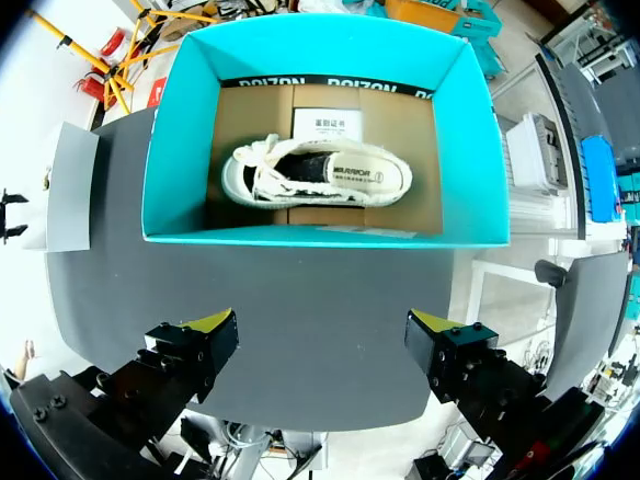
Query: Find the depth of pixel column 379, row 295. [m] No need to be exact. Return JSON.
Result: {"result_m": 0.35}
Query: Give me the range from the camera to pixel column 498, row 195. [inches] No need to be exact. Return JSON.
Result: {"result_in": 8}
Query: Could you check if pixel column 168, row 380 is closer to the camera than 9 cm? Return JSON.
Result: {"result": true}
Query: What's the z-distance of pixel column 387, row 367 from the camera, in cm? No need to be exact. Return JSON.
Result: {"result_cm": 36}
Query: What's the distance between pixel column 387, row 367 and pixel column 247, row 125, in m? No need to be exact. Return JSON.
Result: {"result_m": 0.48}
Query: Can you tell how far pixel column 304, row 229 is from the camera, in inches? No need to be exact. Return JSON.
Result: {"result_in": 11}
